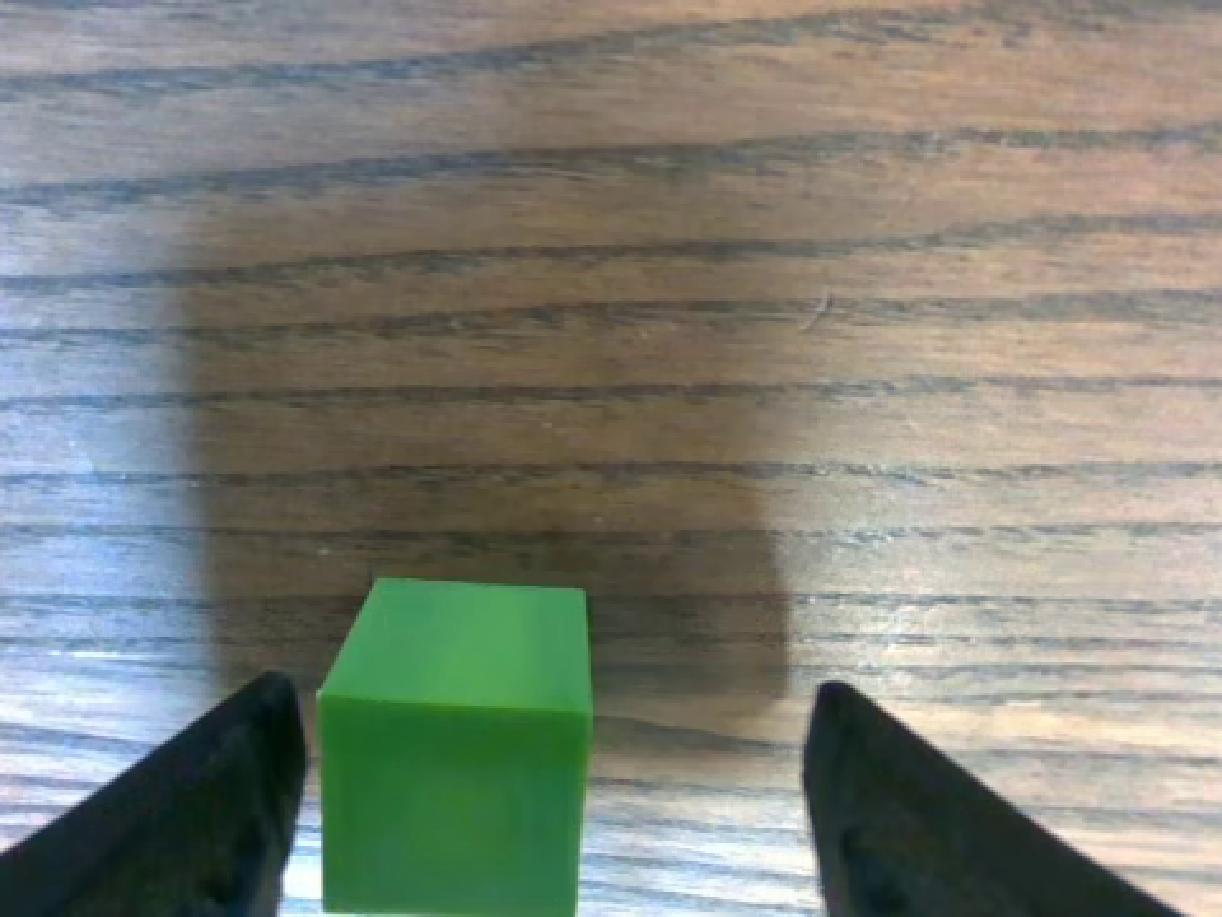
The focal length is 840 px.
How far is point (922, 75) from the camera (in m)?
0.090
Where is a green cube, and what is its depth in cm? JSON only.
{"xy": [459, 683], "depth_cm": 8.1}
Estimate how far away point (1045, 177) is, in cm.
9.3
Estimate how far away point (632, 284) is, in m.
0.096
